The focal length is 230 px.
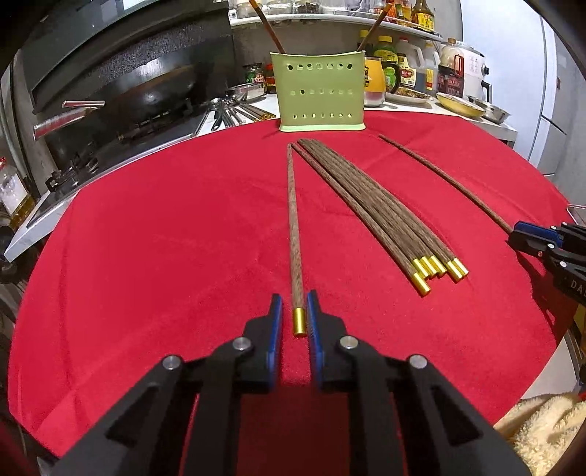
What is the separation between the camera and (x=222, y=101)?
1.863 feet

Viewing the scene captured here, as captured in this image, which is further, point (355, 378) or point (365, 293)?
point (365, 293)

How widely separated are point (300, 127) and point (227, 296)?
29.1cm

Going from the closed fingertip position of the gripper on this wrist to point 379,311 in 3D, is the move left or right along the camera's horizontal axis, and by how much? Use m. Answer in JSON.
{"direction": "right", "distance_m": 0.052}

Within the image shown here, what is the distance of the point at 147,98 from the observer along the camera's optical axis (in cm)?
35.4

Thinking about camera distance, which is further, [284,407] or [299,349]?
[299,349]

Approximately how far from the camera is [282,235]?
0.173m

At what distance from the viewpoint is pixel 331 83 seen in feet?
0.864

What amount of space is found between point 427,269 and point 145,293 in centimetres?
20.9

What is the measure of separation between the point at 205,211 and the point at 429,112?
61.2cm

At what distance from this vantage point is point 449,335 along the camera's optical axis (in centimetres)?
10.5

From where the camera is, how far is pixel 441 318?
0.371 feet

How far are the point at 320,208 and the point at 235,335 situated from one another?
0.402 ft

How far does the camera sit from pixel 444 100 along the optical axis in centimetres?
48.0

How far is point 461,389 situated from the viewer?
0.081 meters

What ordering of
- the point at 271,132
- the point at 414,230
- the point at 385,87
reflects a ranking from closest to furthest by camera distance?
the point at 414,230
the point at 271,132
the point at 385,87

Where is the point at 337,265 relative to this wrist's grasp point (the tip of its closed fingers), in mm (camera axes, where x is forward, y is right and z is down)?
(20, 31, -22)

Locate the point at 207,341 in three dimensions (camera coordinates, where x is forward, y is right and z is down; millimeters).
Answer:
(120, -51, 57)

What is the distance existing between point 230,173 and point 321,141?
13.6 cm

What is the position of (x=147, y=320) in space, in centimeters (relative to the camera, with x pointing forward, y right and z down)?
(13.1, -10.4, 5.2)

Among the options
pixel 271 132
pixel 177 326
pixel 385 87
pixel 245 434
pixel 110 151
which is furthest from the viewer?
pixel 110 151

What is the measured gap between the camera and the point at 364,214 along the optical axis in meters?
0.176

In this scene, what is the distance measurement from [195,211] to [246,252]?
3.31 inches

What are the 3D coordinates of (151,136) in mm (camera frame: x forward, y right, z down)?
(447, -364, -284)

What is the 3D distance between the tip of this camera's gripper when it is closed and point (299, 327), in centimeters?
1.6

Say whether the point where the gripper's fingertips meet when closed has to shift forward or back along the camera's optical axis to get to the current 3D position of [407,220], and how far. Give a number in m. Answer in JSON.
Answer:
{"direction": "forward", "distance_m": 0.035}

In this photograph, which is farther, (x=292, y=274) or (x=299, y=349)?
(x=292, y=274)
